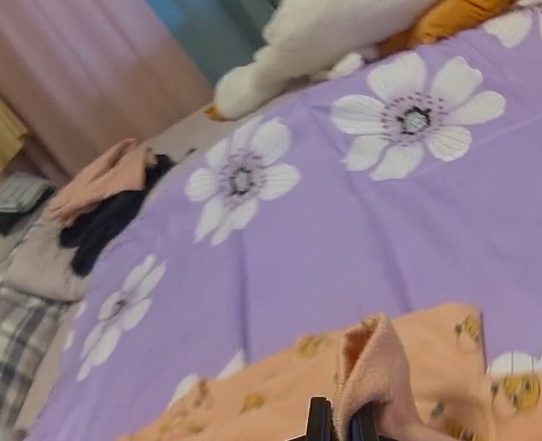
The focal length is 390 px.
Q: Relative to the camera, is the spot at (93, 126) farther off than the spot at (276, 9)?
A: yep
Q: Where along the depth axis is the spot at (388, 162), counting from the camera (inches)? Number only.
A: 17.3
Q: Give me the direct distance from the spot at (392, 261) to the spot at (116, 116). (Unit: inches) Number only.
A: 59.5
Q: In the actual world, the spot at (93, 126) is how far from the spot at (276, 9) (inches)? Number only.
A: 34.8
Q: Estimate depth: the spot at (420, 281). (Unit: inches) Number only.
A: 10.7
